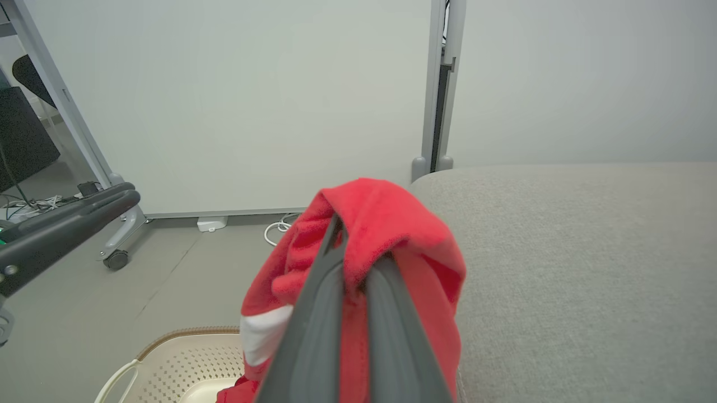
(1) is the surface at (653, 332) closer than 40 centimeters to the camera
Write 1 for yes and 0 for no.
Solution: 1
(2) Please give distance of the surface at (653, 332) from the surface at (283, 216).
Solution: 93.4 centimeters.
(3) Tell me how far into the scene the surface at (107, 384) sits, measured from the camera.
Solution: 37.9 centimeters.
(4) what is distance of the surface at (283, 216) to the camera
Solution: 99.2 centimeters.
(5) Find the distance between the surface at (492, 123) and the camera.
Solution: 72.7 centimeters.
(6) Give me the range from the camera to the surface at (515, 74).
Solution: 65.3 centimeters.
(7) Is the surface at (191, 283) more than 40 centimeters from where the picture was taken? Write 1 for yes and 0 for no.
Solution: 1
